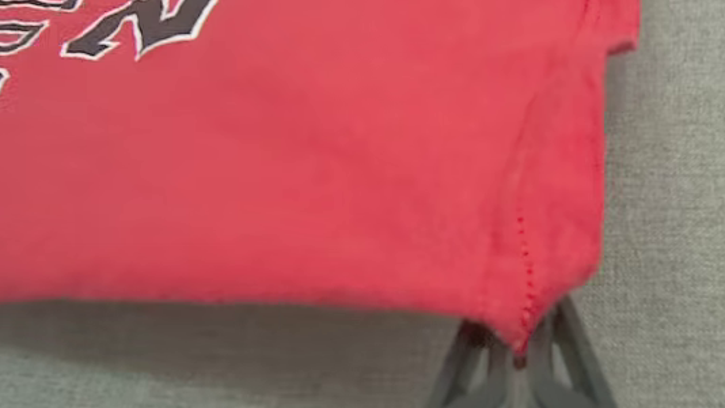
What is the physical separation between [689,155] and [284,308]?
11.5cm

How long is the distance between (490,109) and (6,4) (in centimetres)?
24.3

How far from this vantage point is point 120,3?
29.4 centimetres

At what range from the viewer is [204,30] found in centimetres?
25.7

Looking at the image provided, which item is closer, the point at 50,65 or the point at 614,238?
the point at 614,238

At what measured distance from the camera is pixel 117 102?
24.4 cm

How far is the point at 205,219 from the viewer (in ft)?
0.614

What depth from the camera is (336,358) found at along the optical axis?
0.547 ft

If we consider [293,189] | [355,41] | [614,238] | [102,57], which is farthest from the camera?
[102,57]

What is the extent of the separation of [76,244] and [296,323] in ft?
0.209

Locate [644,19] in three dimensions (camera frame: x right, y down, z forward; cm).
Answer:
(9.1, -6.0, 20.9)

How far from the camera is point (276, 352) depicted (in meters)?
0.173

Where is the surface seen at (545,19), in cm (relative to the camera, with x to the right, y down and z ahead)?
(5.7, -5.8, 20.9)

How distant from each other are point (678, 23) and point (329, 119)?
11.4 centimetres

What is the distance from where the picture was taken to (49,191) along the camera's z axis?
8.56 inches

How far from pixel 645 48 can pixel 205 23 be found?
6.09 inches

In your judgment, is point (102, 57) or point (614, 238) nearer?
point (614, 238)

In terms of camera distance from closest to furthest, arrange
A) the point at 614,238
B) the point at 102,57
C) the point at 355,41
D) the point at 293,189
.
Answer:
the point at 614,238 → the point at 293,189 → the point at 355,41 → the point at 102,57

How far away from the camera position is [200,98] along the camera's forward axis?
23.1 centimetres

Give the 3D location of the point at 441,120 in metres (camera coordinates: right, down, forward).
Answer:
(0.022, -0.023, 0.190)

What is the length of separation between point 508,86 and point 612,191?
0.045 metres

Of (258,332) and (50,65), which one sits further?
(50,65)

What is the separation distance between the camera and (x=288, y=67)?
0.227m
